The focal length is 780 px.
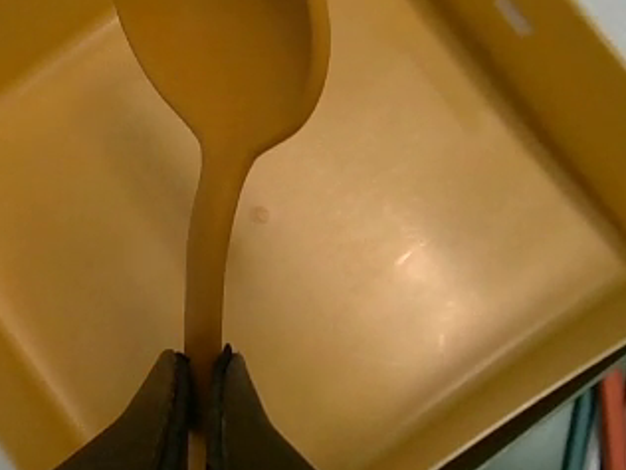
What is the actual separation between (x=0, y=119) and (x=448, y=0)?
15.8 centimetres

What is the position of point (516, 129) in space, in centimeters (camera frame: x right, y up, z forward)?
(6.8, 3.5, 27.1)

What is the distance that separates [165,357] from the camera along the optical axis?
134 mm

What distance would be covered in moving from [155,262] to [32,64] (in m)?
0.08

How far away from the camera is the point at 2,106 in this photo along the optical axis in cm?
26.3

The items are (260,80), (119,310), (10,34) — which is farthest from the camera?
(119,310)

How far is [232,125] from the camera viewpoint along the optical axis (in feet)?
0.41

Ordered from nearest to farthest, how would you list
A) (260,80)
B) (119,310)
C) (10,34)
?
(260,80) → (10,34) → (119,310)

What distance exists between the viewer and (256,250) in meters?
0.26

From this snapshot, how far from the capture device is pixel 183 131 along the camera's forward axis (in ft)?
0.88

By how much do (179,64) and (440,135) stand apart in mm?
158

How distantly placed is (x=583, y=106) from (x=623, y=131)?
0.02m

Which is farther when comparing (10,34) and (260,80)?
(10,34)

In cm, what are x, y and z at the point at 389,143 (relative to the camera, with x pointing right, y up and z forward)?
(2.5, 3.1, 26.9)

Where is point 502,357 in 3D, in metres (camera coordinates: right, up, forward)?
(0.063, -0.041, 0.264)

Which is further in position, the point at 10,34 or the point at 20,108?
the point at 20,108

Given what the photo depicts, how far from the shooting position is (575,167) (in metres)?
0.27

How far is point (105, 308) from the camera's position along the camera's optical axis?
0.26 metres

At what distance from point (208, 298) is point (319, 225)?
13.5cm

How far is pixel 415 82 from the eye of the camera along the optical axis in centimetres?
27.2

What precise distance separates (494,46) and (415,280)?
8.0 centimetres

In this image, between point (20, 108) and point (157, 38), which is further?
point (20, 108)

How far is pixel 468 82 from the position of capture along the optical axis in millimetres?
272
